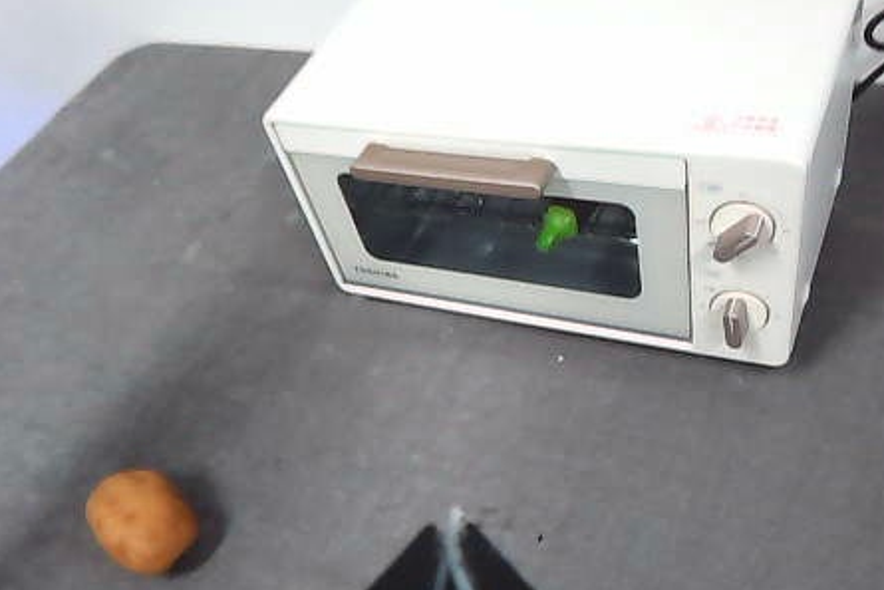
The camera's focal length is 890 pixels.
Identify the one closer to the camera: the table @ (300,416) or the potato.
the potato
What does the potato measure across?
about 8.4 centimetres
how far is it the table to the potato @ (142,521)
about 14.8 centimetres
